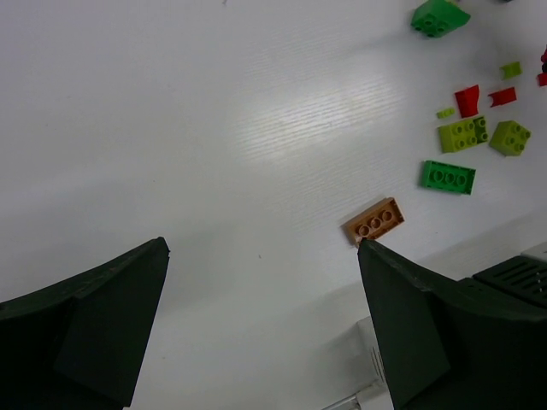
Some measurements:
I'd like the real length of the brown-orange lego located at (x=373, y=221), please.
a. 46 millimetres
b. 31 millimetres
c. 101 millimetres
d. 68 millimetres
d
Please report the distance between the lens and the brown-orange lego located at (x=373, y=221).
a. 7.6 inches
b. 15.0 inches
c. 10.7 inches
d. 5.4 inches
b
